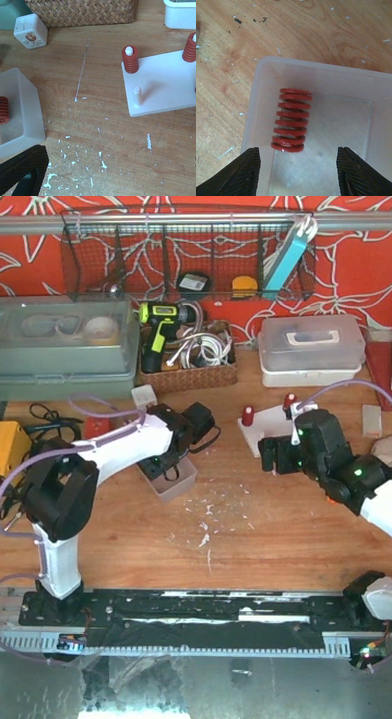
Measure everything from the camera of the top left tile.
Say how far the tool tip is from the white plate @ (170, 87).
About 9.1 inches.
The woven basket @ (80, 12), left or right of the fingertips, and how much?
4.0 inches to the left.
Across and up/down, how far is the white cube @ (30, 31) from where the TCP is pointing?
8.6 inches to the left / 1.8 inches up.
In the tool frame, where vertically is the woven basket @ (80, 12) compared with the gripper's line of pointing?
3.3 inches up.
